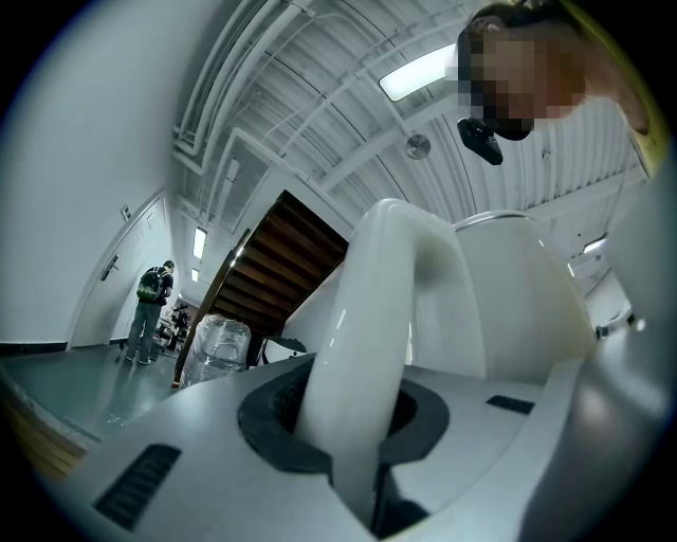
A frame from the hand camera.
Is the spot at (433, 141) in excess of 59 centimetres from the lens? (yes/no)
yes

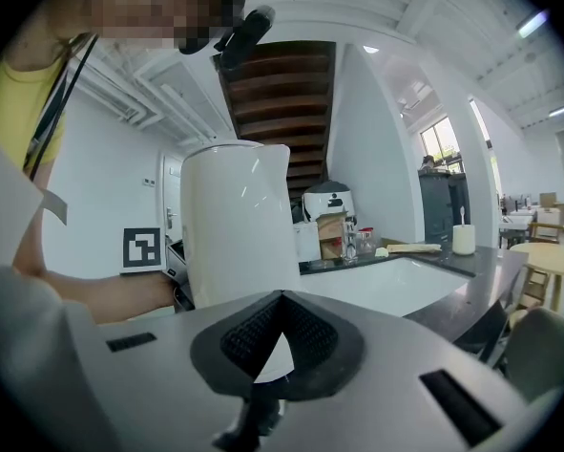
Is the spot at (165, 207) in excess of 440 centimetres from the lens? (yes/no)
no

